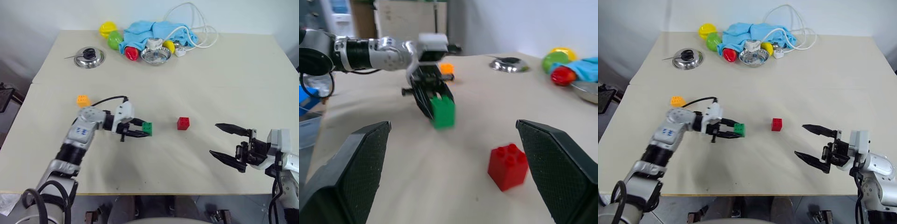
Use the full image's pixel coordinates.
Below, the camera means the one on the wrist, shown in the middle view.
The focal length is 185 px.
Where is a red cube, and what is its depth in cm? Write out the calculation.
Position in the image: (508, 166)
Endpoints: (499, 146), (516, 186)
Size in the image = √((516 − 499)² + (186 − 146)²) = 43 px
Actual size ≈ 4.9 cm
Depth = focal length × actual size ÷ size in the image = 185 × 4.9 ÷ 43 = 21.1 cm
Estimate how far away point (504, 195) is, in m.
0.206
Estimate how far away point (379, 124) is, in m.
0.091
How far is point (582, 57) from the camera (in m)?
0.651
